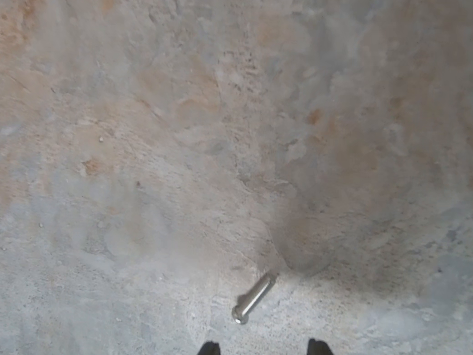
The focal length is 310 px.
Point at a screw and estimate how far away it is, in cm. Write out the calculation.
Position in the image: (247, 301)
Edges: (234, 320), (270, 272)
Span in the image = sqrt((270 - 234)**2 + (320 - 272)**2) = 60 px
Physical span ~ 2.6 cm
Distance = focal length * physical span / span in the image = 310 * 2.6 / 60 = 13.4 cm
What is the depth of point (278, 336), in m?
0.129
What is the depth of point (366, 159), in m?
0.106
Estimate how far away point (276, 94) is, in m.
0.107
